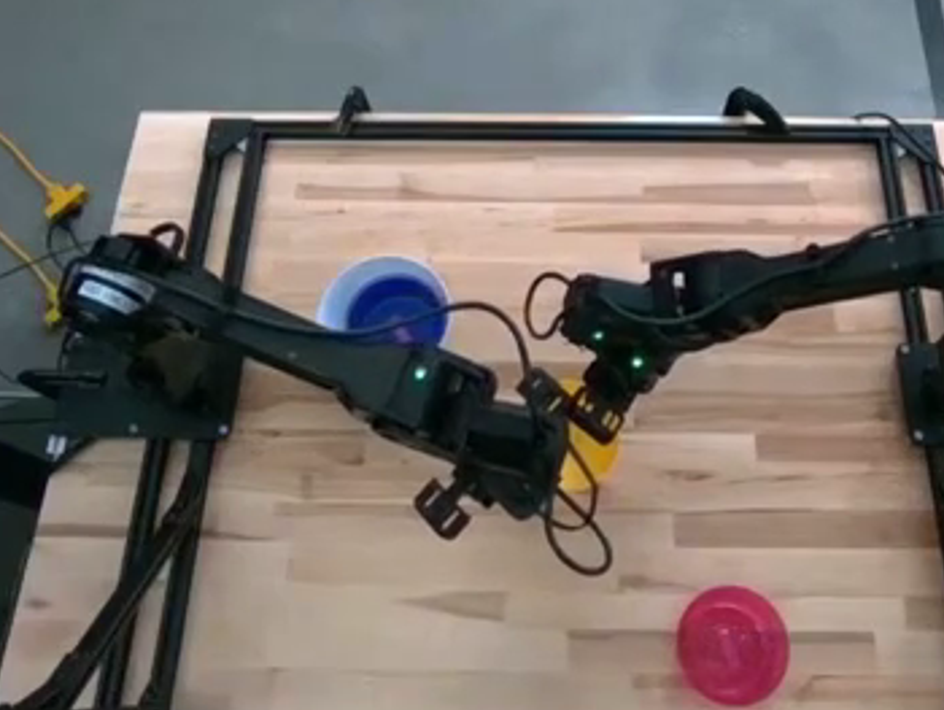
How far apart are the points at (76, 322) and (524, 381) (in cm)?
38.7
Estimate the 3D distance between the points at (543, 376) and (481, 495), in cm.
12.5
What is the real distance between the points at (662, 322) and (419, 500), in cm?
28.7
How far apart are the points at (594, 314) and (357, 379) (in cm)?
21.9
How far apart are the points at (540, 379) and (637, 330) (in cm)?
11.1
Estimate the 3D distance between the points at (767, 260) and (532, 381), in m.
0.251
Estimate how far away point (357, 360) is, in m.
0.666
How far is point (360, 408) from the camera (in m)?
0.655
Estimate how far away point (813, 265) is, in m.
0.720
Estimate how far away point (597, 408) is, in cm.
83.6
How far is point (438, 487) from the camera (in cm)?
81.6
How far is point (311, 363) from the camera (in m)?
0.656
